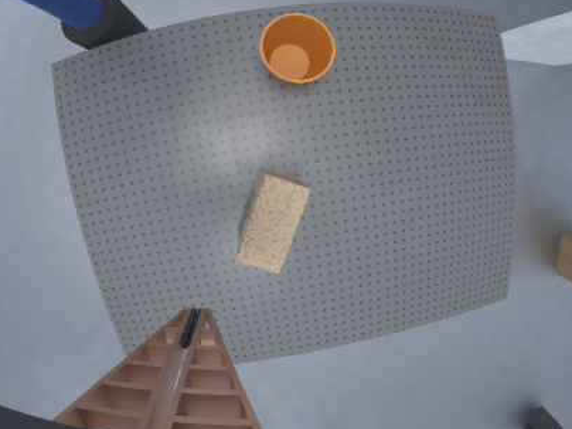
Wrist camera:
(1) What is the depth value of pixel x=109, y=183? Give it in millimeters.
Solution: 412 mm
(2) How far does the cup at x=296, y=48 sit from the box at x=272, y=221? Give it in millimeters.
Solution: 228 mm
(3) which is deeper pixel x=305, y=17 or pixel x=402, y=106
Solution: pixel x=402, y=106
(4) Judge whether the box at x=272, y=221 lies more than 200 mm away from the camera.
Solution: yep
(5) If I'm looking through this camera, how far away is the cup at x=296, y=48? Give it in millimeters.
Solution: 398 mm
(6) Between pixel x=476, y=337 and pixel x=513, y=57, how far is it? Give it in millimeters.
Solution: 1431 mm
